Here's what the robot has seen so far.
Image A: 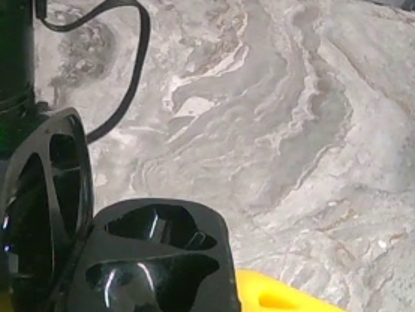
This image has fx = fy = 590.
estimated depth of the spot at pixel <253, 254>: 15.5 in
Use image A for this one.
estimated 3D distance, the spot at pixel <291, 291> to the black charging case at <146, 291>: 0.9 in
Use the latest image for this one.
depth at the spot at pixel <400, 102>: 20.7 in
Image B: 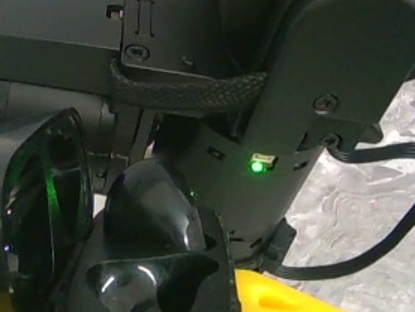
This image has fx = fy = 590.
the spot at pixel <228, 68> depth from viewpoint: 6.8 in
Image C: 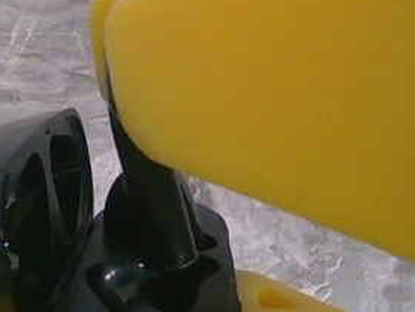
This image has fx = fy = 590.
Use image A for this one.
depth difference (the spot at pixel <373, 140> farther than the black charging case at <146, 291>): 16.3 in
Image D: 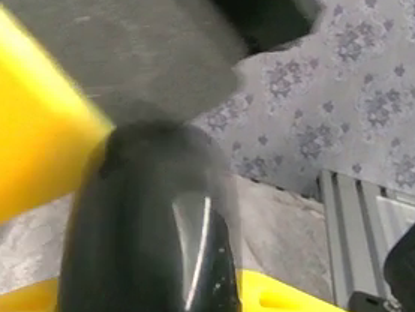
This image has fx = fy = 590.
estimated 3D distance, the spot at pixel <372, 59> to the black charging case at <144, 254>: 25.6 in
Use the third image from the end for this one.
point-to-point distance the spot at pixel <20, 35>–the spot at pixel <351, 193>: 13.8 in
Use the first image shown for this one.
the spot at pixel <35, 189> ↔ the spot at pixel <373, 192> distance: 15.9 in
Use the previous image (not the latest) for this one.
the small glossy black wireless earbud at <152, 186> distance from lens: 2.9 in
